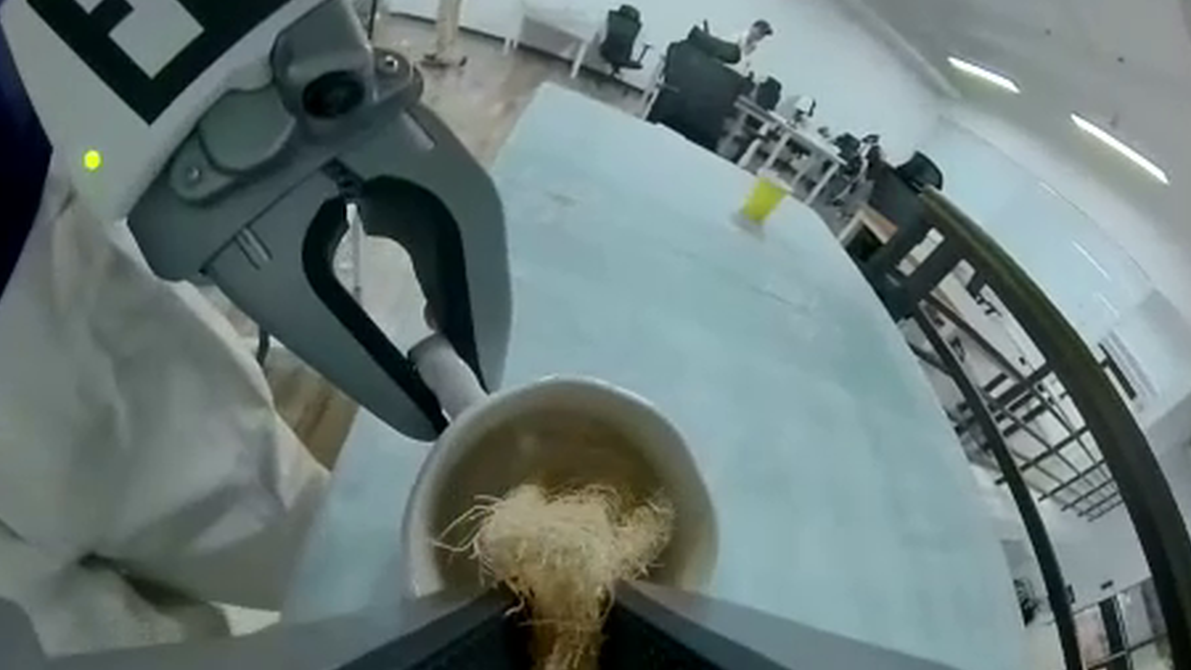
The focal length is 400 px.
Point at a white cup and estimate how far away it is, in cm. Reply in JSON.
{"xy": [559, 430], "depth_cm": 12.7}
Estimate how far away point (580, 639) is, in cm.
7.7
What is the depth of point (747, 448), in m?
0.30
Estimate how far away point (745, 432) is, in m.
0.31
